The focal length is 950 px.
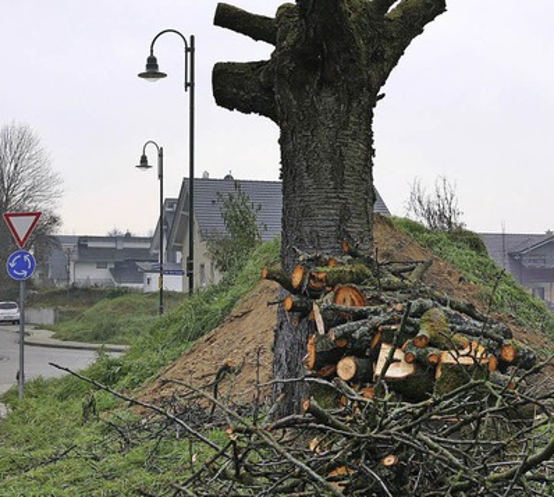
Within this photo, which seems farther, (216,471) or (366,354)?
(366,354)

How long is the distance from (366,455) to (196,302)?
12.7 metres

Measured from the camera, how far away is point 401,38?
321 inches

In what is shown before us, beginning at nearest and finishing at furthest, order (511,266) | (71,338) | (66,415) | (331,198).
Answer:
1. (331,198)
2. (66,415)
3. (71,338)
4. (511,266)

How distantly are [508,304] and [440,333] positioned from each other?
7.21 meters

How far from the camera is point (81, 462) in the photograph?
7.51 m

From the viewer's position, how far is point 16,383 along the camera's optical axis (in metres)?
18.4

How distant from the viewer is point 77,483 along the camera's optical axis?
22.3 feet

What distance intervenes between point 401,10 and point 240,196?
55.3 ft

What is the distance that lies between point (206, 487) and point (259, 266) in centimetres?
1185

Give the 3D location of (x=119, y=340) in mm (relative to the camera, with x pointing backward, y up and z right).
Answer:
(-38561, -3706, -6365)

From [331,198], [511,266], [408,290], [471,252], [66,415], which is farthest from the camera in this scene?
[511,266]

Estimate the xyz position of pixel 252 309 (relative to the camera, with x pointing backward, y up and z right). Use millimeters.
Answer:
(-12442, -799, -317)

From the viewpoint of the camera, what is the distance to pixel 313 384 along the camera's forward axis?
18.7 feet

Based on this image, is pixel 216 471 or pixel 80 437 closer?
pixel 216 471

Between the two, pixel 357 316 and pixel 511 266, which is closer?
pixel 357 316

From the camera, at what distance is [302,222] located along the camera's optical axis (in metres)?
7.60

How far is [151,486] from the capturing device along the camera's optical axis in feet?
20.1

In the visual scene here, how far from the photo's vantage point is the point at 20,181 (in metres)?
71.0

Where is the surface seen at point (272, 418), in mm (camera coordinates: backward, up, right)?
(-6570, -1173, -33)

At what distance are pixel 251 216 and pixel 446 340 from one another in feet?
60.5

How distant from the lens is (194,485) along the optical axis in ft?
10.4

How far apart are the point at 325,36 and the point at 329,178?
3.61ft
